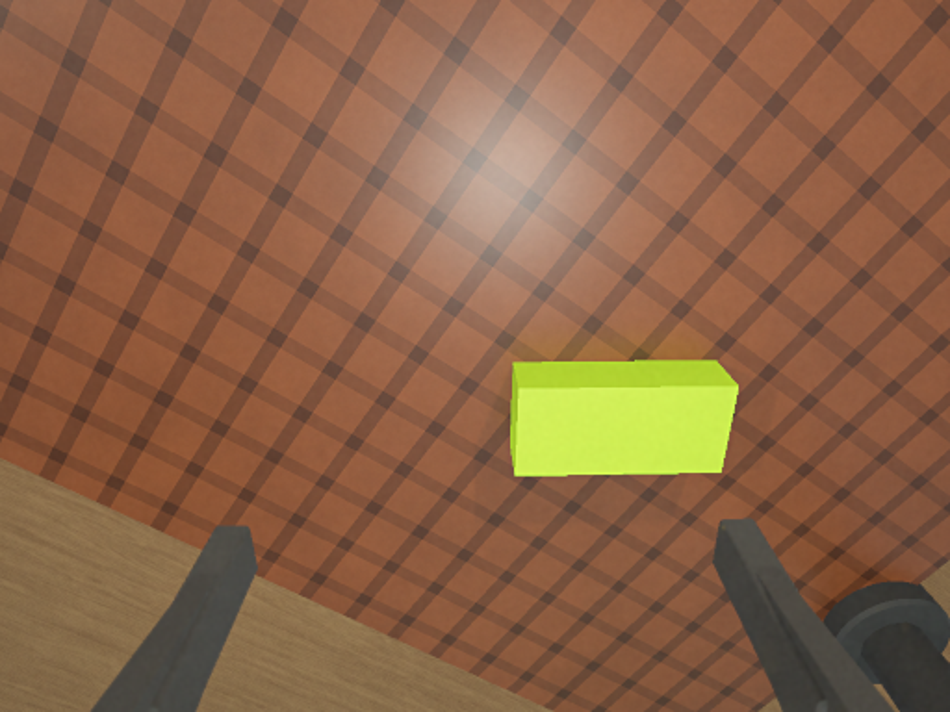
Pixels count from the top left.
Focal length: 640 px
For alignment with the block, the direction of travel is right.
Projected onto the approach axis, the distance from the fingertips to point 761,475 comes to 267 millimetres.
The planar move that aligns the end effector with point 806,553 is 239 millimetres right and 237 millimetres down.
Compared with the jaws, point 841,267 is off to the right.
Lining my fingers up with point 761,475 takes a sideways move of 193 millimetres right.
